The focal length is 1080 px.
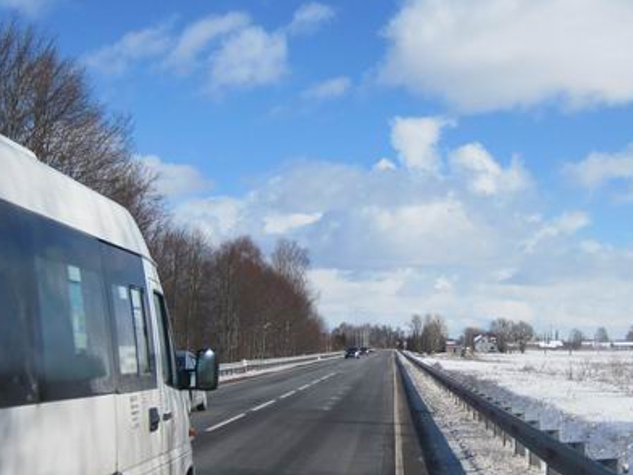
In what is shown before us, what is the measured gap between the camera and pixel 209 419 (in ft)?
85.0

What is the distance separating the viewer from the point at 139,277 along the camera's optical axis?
751cm

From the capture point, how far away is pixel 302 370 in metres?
72.4

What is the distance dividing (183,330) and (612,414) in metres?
51.0

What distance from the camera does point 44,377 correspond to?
198 inches

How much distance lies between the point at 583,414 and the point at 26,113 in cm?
2226

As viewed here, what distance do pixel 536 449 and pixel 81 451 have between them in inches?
339

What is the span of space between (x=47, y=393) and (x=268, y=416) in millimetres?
22125

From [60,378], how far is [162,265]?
215ft

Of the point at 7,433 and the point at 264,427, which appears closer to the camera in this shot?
the point at 7,433

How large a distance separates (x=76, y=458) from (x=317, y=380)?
155 ft

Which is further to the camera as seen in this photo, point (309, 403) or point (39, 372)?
point (309, 403)

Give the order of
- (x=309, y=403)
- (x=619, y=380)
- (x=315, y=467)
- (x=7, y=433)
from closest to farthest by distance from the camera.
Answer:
(x=7, y=433)
(x=315, y=467)
(x=309, y=403)
(x=619, y=380)

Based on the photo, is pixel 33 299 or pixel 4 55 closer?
pixel 33 299

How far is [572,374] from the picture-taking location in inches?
2412

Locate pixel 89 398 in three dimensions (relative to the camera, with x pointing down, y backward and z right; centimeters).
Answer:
(84, -571, -117)

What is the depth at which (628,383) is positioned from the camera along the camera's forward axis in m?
49.5

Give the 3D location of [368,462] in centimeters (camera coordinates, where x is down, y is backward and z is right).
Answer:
(349, -1670, 82)

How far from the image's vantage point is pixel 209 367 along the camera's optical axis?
8.40 meters

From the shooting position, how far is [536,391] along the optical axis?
4050 cm

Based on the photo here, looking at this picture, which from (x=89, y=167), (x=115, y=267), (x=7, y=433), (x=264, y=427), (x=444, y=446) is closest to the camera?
(x=7, y=433)

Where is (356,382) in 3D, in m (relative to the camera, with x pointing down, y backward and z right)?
(6.83, -51.02, 1.88)

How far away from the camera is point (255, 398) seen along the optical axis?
116ft
